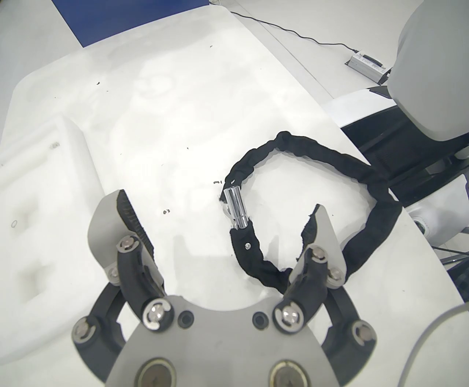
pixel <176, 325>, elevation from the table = 15 cm
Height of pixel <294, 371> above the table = 16 cm
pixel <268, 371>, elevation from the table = 16 cm
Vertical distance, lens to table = 22 cm
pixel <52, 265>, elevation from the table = 3 cm
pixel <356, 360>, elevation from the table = 15 cm
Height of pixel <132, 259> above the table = 14 cm
